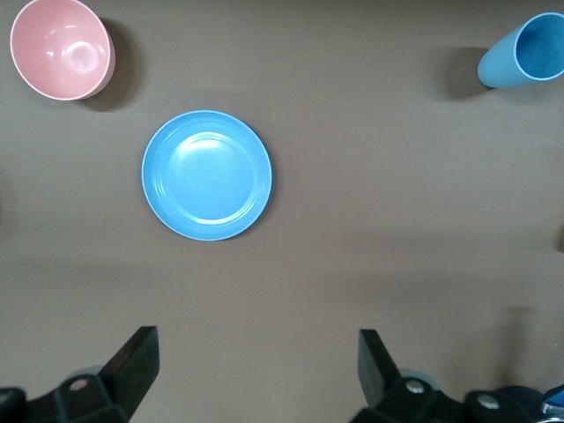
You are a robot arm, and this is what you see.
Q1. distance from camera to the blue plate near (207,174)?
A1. 21.3 inches

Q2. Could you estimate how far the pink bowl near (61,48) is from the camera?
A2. 19.8 inches

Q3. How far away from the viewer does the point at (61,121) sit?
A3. 20.9 inches

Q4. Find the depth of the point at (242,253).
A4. 22.2 inches

